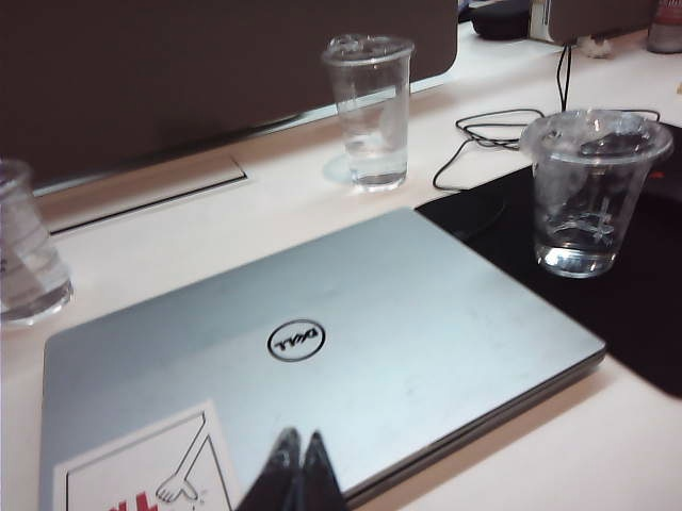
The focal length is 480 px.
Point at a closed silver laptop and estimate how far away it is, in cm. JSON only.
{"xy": [352, 319], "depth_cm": 34.3}
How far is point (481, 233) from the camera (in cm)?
44.1
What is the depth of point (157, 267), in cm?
46.9
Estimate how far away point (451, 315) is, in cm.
33.4
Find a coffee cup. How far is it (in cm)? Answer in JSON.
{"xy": [591, 192], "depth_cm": 32.7}
